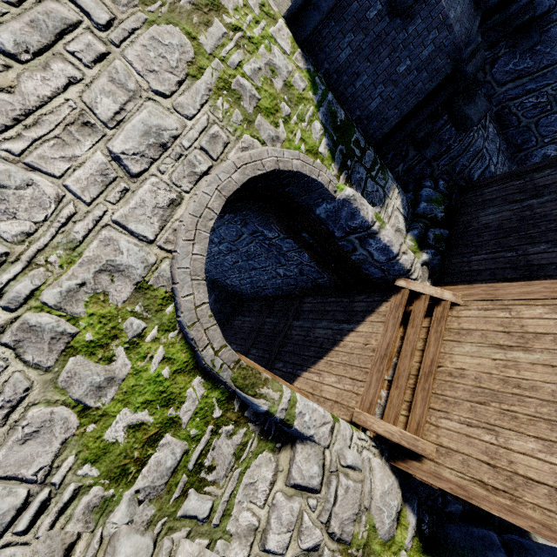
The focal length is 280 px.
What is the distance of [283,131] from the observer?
395 centimetres

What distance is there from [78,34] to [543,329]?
6338 millimetres

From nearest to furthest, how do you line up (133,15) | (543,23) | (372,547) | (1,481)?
(1,481)
(133,15)
(372,547)
(543,23)

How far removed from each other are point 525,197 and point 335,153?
148 inches

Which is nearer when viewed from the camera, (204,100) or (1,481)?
(1,481)

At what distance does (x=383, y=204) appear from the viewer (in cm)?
527

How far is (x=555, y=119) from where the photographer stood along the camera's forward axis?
6.81 metres

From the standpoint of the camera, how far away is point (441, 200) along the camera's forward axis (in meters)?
5.97

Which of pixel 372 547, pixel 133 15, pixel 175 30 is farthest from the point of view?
pixel 372 547

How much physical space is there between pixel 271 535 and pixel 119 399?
7.28ft

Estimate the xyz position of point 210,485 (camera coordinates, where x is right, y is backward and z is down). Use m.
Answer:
(-0.71, -2.91, 2.16)

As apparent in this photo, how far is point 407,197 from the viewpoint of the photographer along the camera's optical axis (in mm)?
6176

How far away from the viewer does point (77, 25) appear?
2568 millimetres

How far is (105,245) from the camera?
2.55 m

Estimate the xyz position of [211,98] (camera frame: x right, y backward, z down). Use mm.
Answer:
(-794, -3322, -2144)

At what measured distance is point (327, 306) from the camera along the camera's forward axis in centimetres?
651

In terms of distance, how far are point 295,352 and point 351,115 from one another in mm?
4961

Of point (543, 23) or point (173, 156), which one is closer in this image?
point (173, 156)

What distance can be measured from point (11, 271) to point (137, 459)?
1.91 metres

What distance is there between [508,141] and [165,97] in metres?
8.99

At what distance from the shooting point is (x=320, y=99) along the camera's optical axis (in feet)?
14.7

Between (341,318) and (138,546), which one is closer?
(138,546)

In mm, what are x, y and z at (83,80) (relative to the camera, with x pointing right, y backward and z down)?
(-1794, -2557, -1818)
